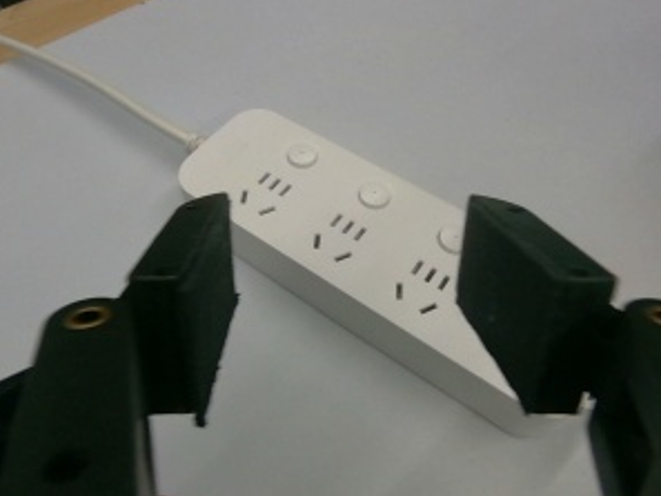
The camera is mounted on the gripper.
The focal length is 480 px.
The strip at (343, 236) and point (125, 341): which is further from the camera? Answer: Between the strip at (343, 236) and point (125, 341), the more distant from the lens is the strip at (343, 236).
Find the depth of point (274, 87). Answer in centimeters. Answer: Point (274, 87) lies at roughly 31.7 centimeters from the camera.
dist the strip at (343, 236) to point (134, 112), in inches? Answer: The strip at (343, 236) and point (134, 112) are 5.9 inches apart.
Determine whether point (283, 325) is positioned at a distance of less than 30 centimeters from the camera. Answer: yes
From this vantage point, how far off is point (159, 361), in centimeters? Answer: Point (159, 361) is at a depth of 8.0 centimeters.
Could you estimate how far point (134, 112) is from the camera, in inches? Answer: The distance from the camera to point (134, 112) is 10.7 inches.
